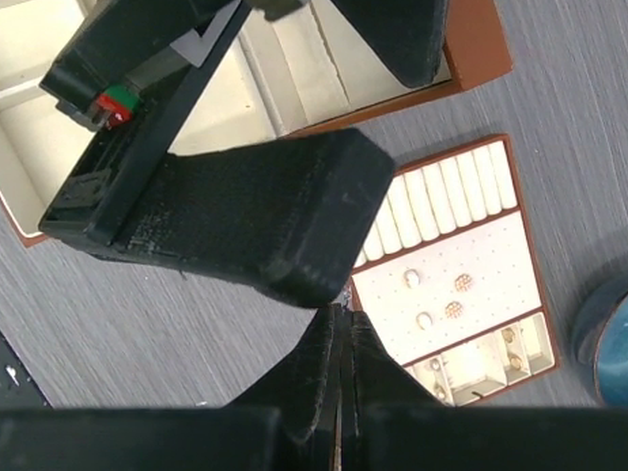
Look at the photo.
Prompt: Between point <494, 95> and point <132, 92>, which is further from where the shot was taken?
Response: Point <494, 95> is deeper.

Prompt: Between point <75, 360> and point <473, 54>, which is further from where the shot was taken?
Response: Point <75, 360> is deeper.

Prompt: Length of the straight line joining point <534, 84> and point <473, 54> in meters?
Response: That's roughly 0.272 meters.

Prompt: How far off is point <534, 84> from whoever took this picture in meters?
Response: It's about 0.429 meters away.

Prompt: At what distance from the camera does point <239, 314> appear in meters?
Response: Approximately 0.421 meters.

Prompt: What's the distance from my viewpoint to point <91, 319> in meters?
Response: It's 0.404 meters away.

